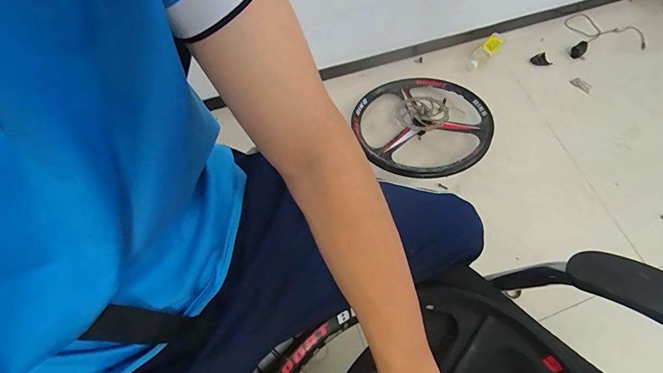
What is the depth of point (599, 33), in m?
1.376
